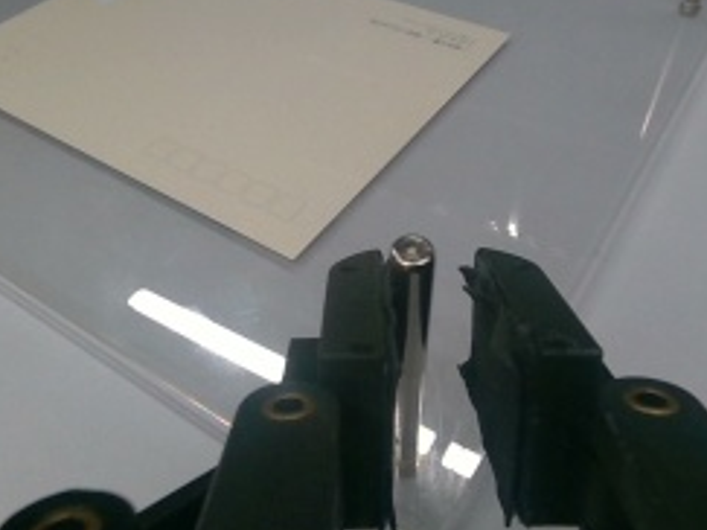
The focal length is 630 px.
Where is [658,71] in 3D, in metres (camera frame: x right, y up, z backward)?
(0.112, 0.071, -0.226)

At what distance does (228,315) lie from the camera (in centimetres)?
16.4

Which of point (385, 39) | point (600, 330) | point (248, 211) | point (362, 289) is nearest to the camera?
point (362, 289)

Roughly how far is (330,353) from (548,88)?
17.9 cm

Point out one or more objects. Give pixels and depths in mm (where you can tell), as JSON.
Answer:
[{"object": "cream paper card", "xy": [222, 80], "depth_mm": 234}, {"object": "taller pin", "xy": [408, 336]}]

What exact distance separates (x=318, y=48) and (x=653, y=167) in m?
0.130

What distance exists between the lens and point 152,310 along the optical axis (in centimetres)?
16.7

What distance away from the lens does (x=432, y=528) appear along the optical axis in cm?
12.7

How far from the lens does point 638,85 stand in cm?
22.0

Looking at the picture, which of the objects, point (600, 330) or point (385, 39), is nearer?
point (600, 330)

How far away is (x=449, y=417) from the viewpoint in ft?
0.455

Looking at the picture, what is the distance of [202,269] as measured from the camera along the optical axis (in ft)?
0.573

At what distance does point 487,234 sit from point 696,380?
0.065 metres

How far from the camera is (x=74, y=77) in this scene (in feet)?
0.781

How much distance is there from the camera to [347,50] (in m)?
0.243

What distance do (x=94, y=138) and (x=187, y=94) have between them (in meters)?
0.036

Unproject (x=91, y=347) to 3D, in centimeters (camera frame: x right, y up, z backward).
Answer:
(-6.5, -2.1, -15.9)

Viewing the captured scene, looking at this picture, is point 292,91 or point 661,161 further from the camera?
point 292,91
